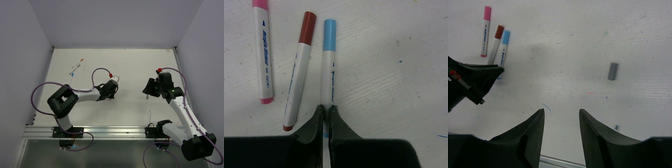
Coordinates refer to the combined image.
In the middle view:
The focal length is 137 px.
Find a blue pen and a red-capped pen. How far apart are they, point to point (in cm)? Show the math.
Blue pen: pixel (328, 66), depth ≈ 13.7 cm
Red-capped pen: pixel (299, 69), depth ≈ 13.7 cm
Gap across the image ≈ 2.9 cm
Depth gap = 13.7 - 13.7 = 0.0 cm
Straight-line distance = √(gap across the image² + depth gap²) = √(2.9² + 0.0²) = 2.9 cm
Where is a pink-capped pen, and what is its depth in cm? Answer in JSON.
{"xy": [262, 52], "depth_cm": 13.1}
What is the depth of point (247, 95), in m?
0.14
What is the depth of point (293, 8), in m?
0.14
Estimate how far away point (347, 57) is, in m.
0.15
